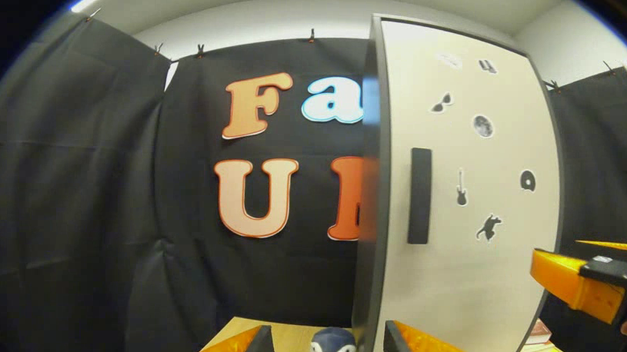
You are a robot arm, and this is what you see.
The straight-line distance between the cabinet door @ (x=465, y=206) and the spot at pixel (x=428, y=57) is 301mm.
Between the spot at pixel (x=288, y=331) and the cabinet door @ (x=465, y=206), the one more in the foreground is the cabinet door @ (x=465, y=206).
Measured from the camera, the spot at pixel (x=268, y=288) is 809mm away.
